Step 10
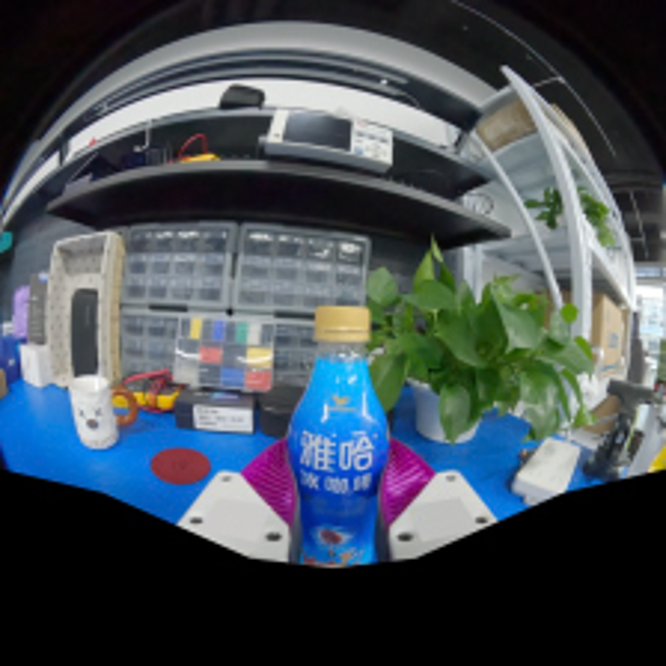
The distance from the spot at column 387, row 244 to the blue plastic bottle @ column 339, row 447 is 704 mm.
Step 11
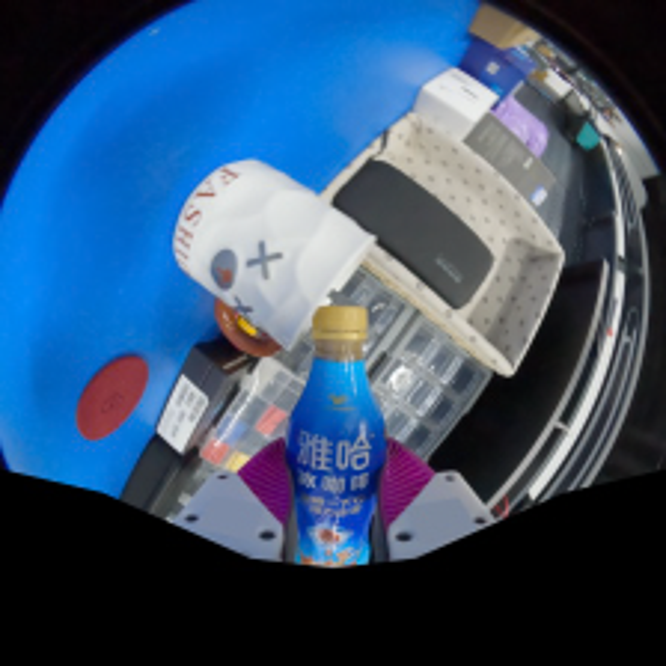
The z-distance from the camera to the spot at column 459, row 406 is 392 mm.
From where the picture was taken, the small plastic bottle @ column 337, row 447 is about 102 mm away.
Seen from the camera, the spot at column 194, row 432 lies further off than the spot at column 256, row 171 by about 148 mm.
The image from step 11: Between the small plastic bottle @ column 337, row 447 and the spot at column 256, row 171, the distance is 138 mm.
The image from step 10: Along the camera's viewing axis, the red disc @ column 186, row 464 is 272 mm out.
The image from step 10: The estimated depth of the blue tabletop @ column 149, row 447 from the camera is 280 mm.
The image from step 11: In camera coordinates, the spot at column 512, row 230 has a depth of 355 mm.
